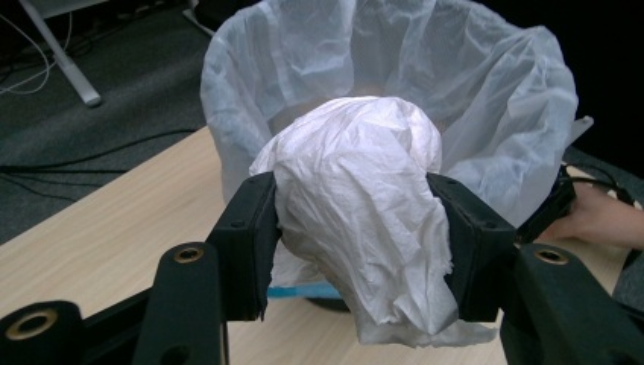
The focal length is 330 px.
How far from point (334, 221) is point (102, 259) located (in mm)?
438

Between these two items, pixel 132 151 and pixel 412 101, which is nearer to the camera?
pixel 412 101

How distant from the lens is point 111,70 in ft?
5.520

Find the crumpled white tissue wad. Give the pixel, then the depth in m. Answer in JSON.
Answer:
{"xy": [365, 206], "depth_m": 0.087}

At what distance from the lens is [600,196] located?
0.402 meters

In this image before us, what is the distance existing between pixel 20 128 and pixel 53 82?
323 mm

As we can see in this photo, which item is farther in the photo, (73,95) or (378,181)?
(73,95)

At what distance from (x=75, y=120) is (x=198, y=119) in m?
0.543

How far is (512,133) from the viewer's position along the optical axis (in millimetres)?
218

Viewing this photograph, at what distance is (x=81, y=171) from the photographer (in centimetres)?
129.1

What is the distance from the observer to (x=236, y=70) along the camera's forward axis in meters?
0.247

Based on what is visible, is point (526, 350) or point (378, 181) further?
point (378, 181)

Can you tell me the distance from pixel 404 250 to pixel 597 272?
483 mm

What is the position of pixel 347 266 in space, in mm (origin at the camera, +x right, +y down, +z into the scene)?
(7, 23, 89)

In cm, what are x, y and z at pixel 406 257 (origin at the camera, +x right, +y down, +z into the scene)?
(2.1, 1.9, 8.2)

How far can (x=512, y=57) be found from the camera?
24.3 cm

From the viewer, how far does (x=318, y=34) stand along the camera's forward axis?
0.992 feet

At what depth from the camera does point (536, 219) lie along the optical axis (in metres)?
0.384
